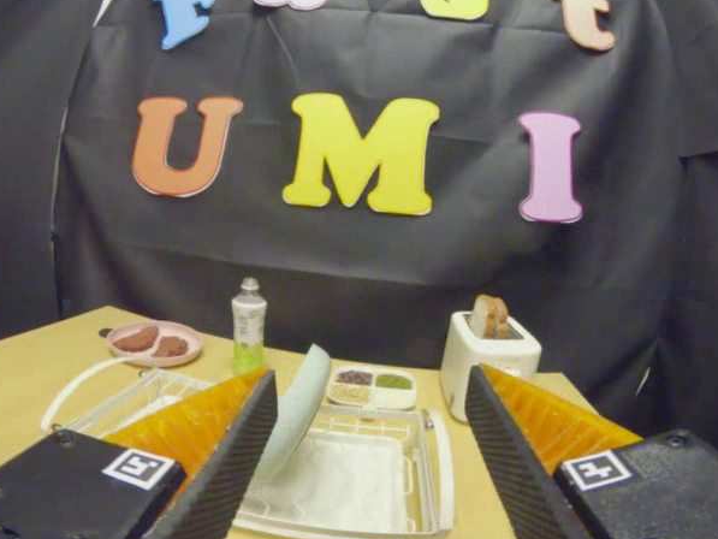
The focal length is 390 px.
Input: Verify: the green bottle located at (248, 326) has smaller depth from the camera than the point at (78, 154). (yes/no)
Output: Yes.
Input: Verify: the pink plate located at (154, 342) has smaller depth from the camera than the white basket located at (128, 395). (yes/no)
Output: No.
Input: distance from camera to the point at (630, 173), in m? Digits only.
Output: 0.787
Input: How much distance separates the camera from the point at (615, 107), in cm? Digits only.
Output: 74.7
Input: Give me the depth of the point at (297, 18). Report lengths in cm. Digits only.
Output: 77.2
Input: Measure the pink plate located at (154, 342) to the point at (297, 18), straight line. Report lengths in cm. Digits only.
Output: 94.0
